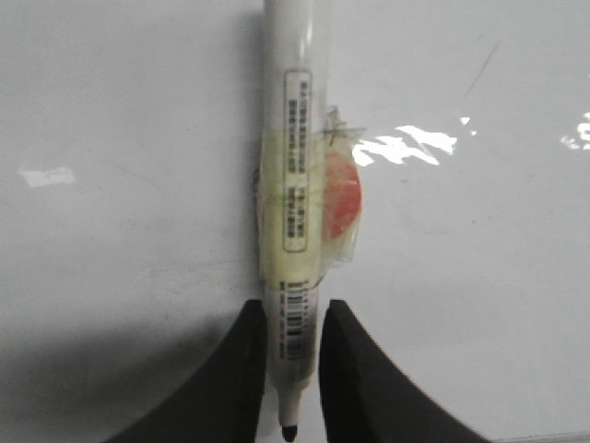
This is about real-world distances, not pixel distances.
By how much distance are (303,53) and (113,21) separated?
0.205 feet

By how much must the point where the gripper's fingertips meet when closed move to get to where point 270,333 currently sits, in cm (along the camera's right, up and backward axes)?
(-0.6, 0.1, 0.5)

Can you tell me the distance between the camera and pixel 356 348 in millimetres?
88

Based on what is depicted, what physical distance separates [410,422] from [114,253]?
10.3cm

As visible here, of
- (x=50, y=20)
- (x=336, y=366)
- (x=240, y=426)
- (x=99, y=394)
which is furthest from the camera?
(x=99, y=394)

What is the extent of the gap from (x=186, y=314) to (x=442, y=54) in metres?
0.110

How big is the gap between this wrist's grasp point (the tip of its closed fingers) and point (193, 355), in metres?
0.048

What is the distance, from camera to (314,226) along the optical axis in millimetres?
99

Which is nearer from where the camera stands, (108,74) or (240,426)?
(240,426)

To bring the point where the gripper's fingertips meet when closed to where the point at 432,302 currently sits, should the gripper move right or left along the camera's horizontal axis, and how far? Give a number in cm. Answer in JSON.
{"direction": "right", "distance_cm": 4.5}

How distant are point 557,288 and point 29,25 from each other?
0.177 m

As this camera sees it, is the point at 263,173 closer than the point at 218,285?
Yes

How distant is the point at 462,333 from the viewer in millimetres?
152

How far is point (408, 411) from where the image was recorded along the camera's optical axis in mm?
70

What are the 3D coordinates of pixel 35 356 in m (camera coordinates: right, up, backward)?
(-0.082, -0.048, -0.144)

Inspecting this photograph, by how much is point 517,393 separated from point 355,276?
73 mm

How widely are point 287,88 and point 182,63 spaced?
0.046m

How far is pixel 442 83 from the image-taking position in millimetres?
133

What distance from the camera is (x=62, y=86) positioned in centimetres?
12.7

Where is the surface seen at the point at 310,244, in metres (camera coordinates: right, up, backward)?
(0.003, -0.009, -0.100)

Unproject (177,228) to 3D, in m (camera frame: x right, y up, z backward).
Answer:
(-0.036, -0.008, -0.138)

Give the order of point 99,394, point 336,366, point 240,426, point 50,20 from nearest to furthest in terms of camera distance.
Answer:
point 240,426 < point 336,366 < point 50,20 < point 99,394

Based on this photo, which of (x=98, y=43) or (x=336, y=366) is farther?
(x=98, y=43)

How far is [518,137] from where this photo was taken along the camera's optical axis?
138mm

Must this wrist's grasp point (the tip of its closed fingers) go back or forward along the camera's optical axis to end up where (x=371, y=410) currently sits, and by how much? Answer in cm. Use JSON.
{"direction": "back", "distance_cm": 4.7}

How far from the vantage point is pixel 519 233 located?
14.5cm

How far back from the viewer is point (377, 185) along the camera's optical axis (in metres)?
0.139
